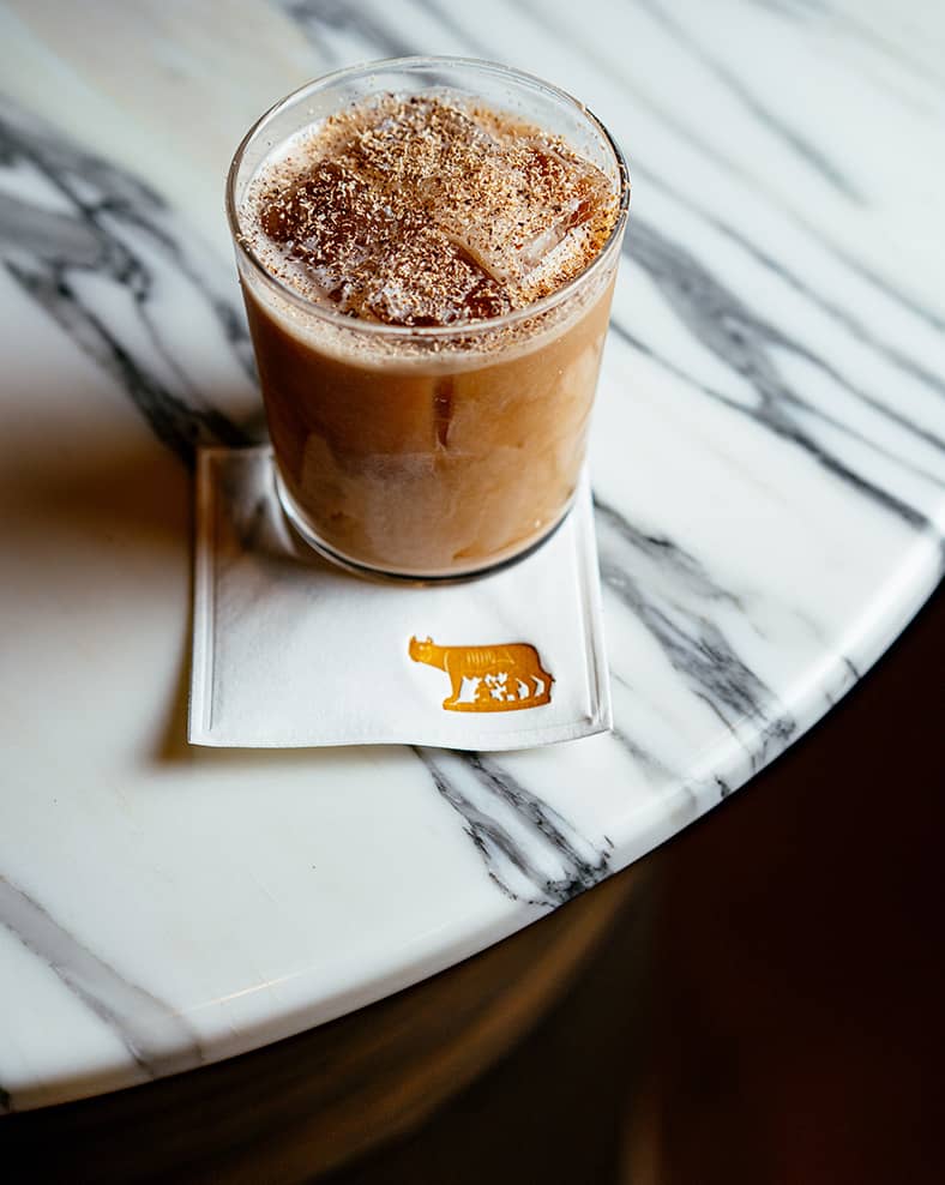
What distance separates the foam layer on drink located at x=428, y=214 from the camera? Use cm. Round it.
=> 44
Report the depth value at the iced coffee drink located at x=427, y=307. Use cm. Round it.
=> 43
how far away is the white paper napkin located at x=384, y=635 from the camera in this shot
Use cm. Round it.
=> 48
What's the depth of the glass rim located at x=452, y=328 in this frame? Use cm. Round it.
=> 42
